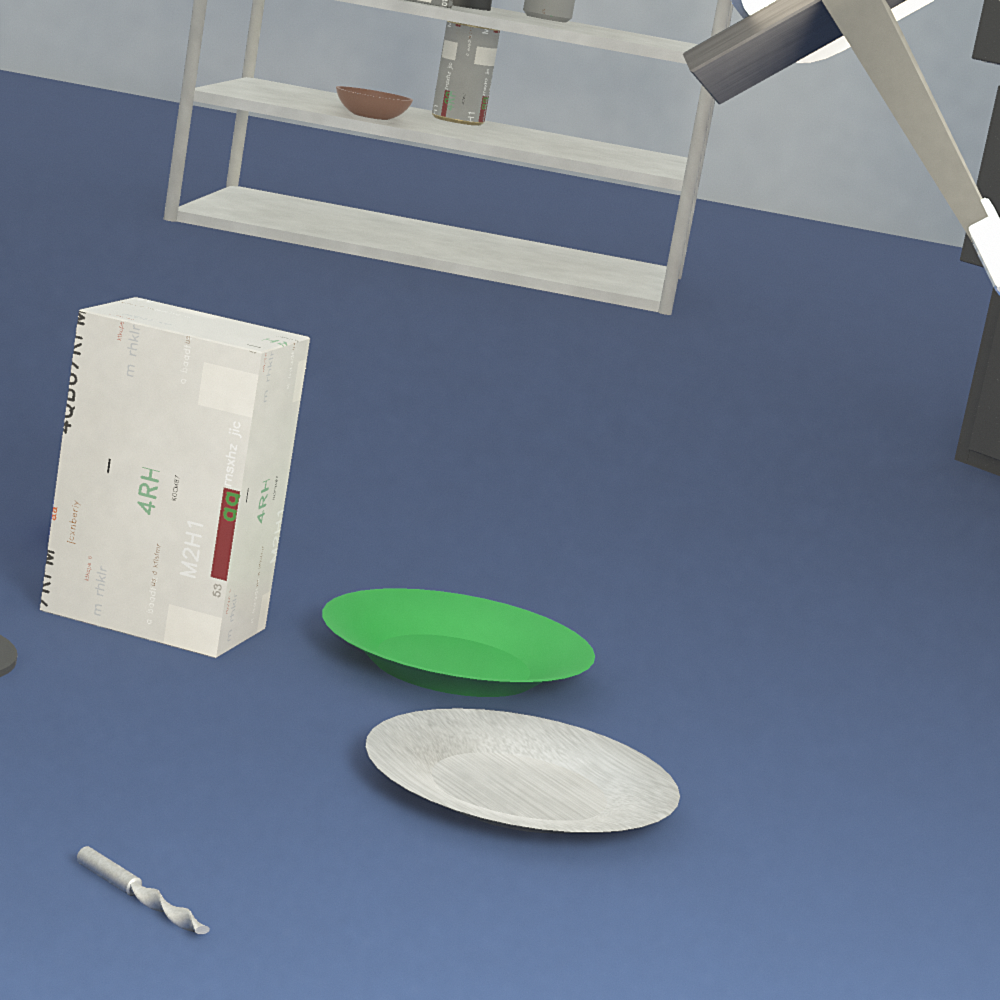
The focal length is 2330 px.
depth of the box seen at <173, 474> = 1.21 meters.
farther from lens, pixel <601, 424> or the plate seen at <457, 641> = Pixel <601, 424>.
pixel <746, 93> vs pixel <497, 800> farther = Pixel <746, 93>.
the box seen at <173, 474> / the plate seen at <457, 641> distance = 0.20 meters.
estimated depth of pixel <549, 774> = 1.13 meters.
